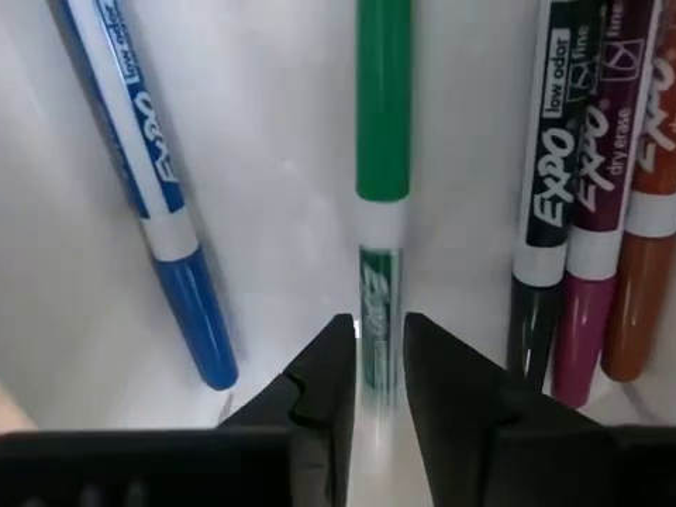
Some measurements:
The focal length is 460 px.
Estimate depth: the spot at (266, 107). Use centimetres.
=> 10.0 centimetres.
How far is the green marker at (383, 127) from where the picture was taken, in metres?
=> 0.087 metres.
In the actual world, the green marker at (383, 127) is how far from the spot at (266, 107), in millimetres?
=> 29 millimetres.
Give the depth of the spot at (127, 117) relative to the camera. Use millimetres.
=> 91 millimetres.
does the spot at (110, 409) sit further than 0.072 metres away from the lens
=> Yes.
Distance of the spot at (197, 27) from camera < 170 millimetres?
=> Yes.
